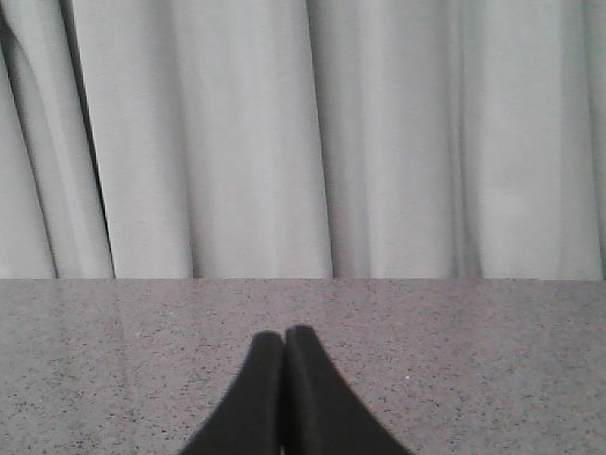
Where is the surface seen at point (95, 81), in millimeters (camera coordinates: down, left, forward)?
(-159, 226, 610)

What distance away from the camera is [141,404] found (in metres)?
0.435

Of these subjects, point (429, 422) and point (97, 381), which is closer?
point (429, 422)

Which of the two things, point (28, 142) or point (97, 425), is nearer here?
point (97, 425)

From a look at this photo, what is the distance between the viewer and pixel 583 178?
1.921 feet

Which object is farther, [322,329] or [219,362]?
[322,329]

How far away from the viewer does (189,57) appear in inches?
24.58

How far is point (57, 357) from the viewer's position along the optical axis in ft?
1.670

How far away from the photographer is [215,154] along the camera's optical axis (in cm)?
65.0

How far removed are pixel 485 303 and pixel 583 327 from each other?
8.9 cm

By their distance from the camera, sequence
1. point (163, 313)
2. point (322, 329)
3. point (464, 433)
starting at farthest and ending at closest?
point (163, 313), point (322, 329), point (464, 433)

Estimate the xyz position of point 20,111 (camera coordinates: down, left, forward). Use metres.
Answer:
(-0.135, 0.329, 0.652)

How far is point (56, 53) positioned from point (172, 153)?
0.536 feet

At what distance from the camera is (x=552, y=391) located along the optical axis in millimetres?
434

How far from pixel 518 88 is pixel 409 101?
0.344ft

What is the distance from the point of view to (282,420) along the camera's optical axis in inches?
3.41

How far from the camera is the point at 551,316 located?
0.546 meters

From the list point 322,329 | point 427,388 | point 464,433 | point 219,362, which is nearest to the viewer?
point 464,433

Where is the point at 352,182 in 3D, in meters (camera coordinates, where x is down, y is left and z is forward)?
(-0.051, -0.055, 0.638)

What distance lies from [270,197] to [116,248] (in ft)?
0.650

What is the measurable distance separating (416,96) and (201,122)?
0.240 meters

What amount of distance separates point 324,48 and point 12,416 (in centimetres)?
44.7

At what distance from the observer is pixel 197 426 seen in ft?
1.335
